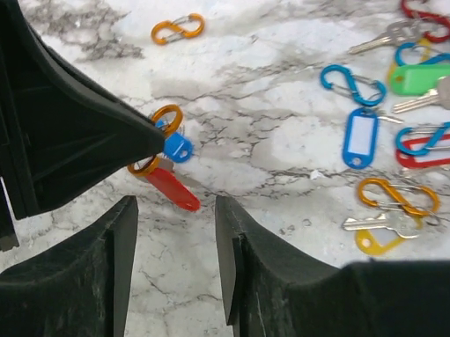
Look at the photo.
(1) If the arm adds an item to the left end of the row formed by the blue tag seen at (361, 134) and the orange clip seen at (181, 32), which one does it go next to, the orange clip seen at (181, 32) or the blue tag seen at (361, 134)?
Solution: The orange clip
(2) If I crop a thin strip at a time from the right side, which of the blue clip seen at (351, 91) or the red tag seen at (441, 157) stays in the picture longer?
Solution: The blue clip
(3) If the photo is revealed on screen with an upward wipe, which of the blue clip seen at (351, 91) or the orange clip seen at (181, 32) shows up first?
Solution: The blue clip
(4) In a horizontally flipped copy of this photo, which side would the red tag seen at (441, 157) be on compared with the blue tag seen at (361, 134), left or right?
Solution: Left
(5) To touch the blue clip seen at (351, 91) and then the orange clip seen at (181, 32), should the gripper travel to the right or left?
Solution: Left
